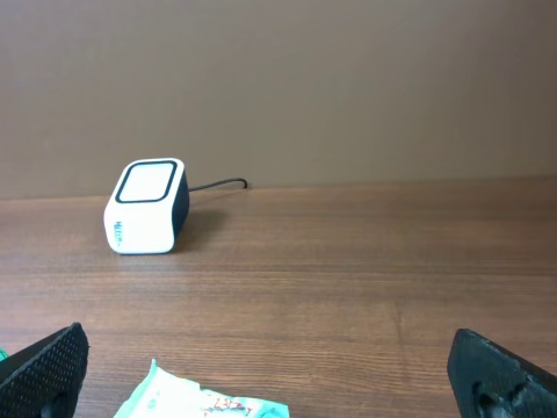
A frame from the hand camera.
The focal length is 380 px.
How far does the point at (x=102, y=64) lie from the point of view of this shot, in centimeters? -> approximately 56.9 cm
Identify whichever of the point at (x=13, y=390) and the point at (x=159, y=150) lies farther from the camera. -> the point at (x=159, y=150)
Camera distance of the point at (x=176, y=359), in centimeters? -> approximately 32.5 cm
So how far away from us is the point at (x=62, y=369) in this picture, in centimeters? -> approximately 8.2 cm
